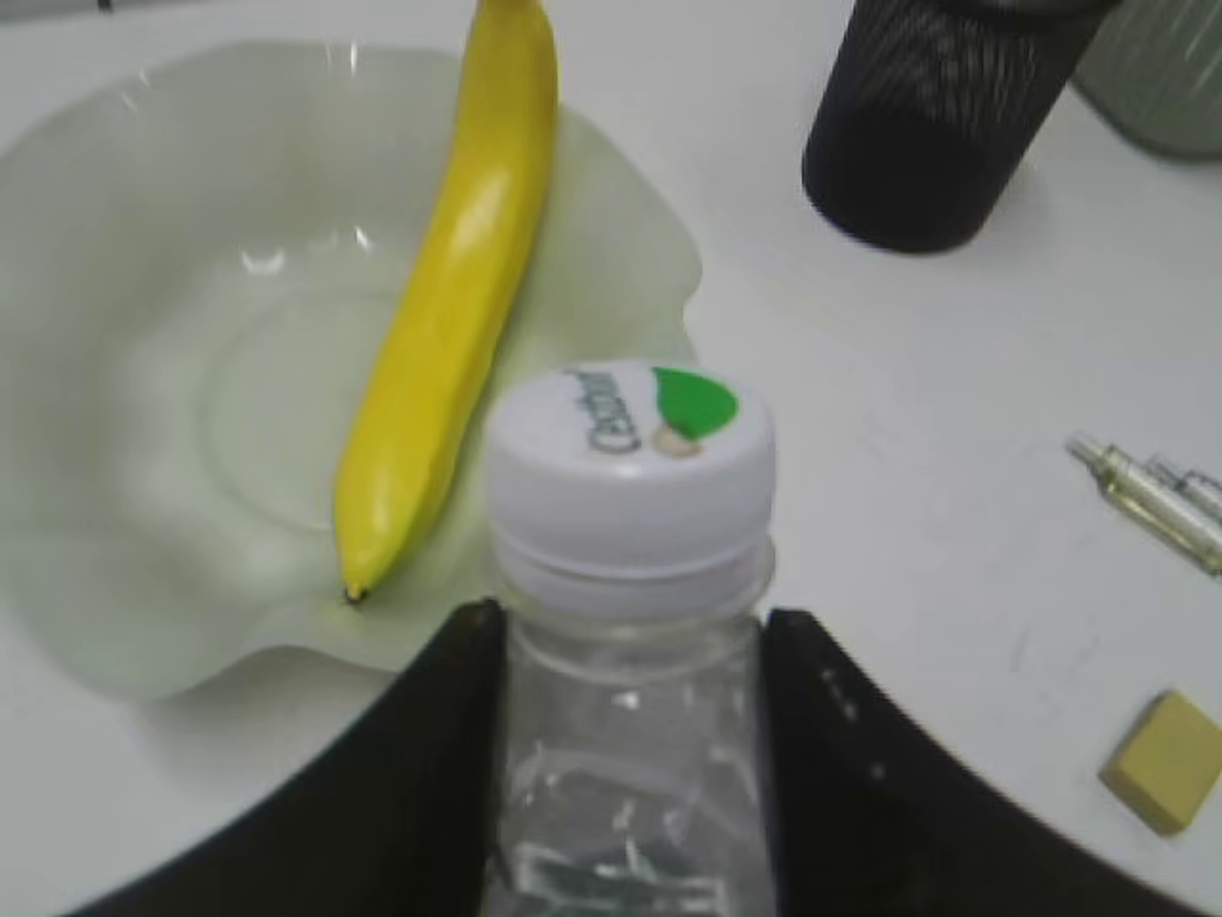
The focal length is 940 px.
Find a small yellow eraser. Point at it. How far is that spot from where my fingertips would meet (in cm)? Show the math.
Where the fingertips would meet: pixel (632, 701), depth ≈ 12.0 cm
Small yellow eraser: pixel (1165, 768), depth ≈ 25.1 cm
Ahead = object depth - fingertip depth = 25.1 - 12.0 = 13.1 cm
Right of the fingertips ≈ 14.4 cm
Down from the fingertips ≈ 5.6 cm
Distance = √(ahead² + right² + down²) = √(13.1² + 14.4² + 5.6²) = 20.3 cm
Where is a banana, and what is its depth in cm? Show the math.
Location: (440, 348)
Opposite edges: (406, 289), (504, 319)
Span in pixels = √((504 - 406)² + (319 - 289)²) = 102 px
True span ≈ 3.0 cm
Depth = focal length × true span / span in pixels = 940 × 3.0 / 102 = 27.6 cm
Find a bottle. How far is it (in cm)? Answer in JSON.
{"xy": [631, 469], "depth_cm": 8.8}
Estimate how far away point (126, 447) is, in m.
0.277
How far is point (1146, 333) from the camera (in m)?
0.355
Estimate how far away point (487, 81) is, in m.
0.284
